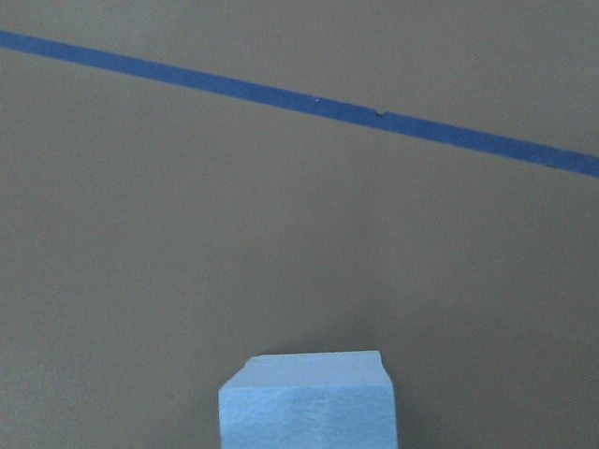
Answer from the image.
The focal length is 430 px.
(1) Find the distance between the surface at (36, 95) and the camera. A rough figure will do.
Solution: roughly 24 cm
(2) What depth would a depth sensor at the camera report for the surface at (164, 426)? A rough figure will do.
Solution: roughly 21 cm
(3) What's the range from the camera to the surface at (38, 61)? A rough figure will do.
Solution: roughly 25 cm
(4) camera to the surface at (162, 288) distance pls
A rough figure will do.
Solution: roughly 22 cm
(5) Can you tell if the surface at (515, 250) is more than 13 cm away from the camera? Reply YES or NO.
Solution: YES
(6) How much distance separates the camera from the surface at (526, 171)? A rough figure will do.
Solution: roughly 21 cm
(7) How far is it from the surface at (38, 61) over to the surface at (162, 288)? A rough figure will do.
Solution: roughly 15 cm
